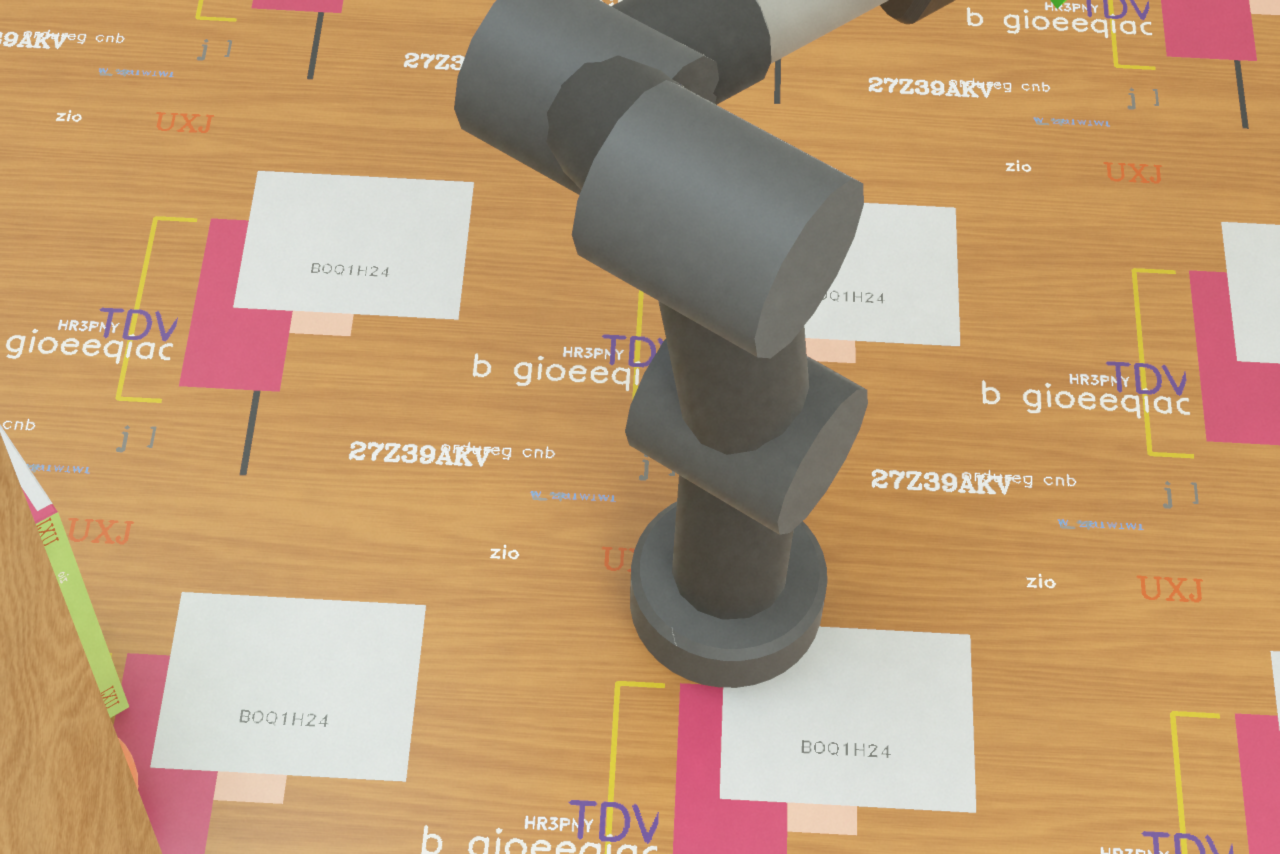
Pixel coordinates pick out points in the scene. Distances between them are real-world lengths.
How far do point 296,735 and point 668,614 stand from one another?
17.9 cm

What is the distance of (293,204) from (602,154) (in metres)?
0.48

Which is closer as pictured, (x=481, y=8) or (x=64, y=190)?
(x=64, y=190)

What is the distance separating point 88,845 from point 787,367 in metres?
0.35

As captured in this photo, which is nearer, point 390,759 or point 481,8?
point 390,759

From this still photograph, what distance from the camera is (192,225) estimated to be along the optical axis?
1209 millimetres

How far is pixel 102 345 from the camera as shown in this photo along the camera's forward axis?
116.5 cm

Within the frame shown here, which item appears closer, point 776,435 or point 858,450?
point 776,435

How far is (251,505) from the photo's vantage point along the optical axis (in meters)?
1.11

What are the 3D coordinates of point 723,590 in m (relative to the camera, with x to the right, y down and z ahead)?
(0.037, 0.073, 1.025)

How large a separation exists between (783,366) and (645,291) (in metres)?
0.09

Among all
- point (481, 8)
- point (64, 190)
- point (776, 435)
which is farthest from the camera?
point (481, 8)

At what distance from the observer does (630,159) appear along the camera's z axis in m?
0.77

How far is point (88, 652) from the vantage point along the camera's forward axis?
1.00 m

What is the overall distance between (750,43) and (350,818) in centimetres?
39.3

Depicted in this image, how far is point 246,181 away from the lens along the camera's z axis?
4.021ft

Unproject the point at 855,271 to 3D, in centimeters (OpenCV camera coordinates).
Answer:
(11.3, -8.2, 120.2)

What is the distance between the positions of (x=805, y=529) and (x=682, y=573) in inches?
2.84

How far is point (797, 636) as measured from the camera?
1.05 metres

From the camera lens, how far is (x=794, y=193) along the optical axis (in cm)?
75.8

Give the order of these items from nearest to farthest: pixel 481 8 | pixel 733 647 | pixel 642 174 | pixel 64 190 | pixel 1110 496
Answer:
pixel 642 174 → pixel 733 647 → pixel 1110 496 → pixel 64 190 → pixel 481 8

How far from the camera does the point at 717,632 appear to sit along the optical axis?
1044 mm

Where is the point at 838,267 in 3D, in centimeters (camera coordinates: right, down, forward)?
(7.0, -5.7, 81.3)
